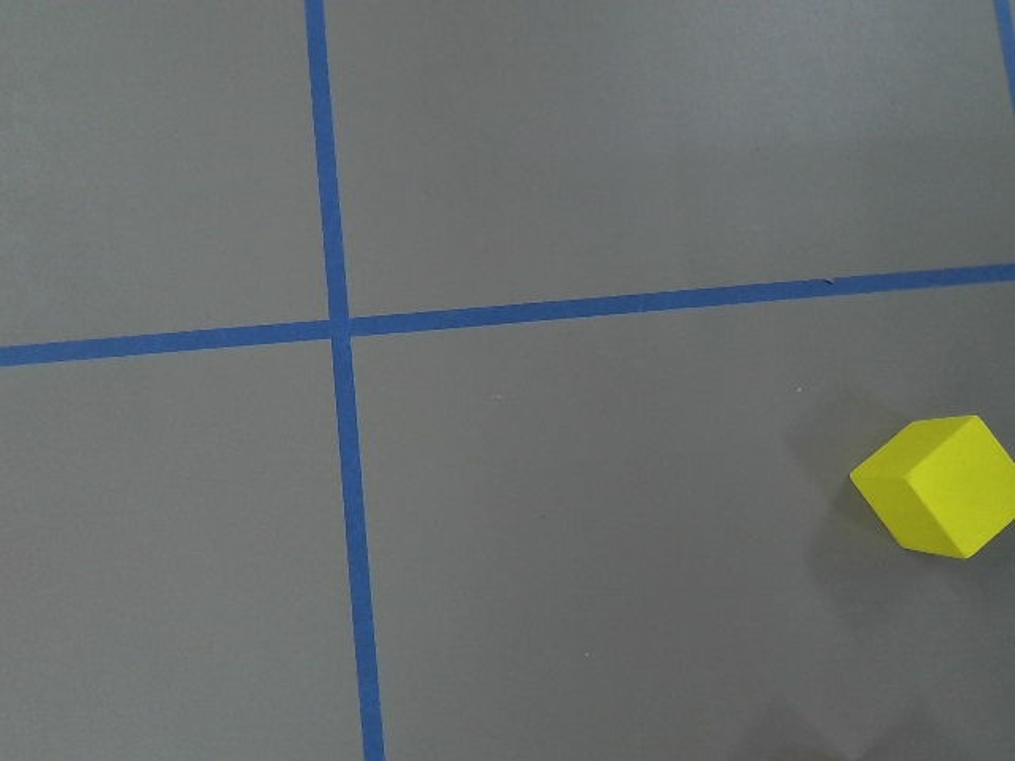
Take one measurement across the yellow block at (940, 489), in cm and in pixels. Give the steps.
Physical size ~ 6.8 cm
Edge pixels: (889, 529), (1000, 444)
Apparent size = sqrt((1000 - 889)**2 + (529 - 444)**2) = 140 px
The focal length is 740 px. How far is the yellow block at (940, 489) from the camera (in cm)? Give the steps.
Depth = focal length * physical size / apparent size = 740 * 6.8 / 140 = 35.9 cm
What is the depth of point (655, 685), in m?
0.377
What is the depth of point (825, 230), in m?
0.410
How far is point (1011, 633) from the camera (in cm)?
39.5
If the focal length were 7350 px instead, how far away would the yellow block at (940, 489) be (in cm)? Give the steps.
Depth = focal length * physical size / apparent size = 7350 * 6.8 / 140 = 357.0 cm
